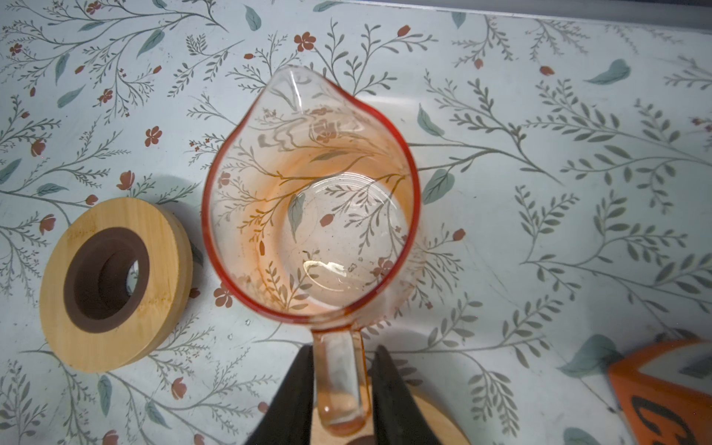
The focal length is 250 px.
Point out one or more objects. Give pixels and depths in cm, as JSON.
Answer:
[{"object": "amber carafe", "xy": [312, 200], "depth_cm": 17.5}]

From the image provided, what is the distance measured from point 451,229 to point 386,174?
54 mm

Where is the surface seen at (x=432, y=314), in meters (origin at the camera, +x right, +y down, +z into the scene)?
(0.052, 0.054, 0.148)

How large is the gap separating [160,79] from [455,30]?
0.820ft

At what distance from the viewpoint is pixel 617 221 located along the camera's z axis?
5.68 inches

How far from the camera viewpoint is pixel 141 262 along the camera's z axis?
153 mm

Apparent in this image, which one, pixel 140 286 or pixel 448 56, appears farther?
pixel 448 56

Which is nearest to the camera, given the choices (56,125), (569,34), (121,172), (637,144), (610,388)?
(610,388)

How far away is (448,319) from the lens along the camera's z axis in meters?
0.15

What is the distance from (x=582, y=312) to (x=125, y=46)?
1.335 feet

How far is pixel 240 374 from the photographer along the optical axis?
0.513ft

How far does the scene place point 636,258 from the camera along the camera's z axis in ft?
0.46

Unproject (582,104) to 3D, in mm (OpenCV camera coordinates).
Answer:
(155, -69, 162)

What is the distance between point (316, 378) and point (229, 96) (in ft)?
0.68

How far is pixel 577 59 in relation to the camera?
0.553 ft

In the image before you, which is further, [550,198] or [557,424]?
[550,198]

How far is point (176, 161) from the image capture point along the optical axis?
0.652ft

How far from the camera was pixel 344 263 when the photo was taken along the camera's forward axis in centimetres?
16.2
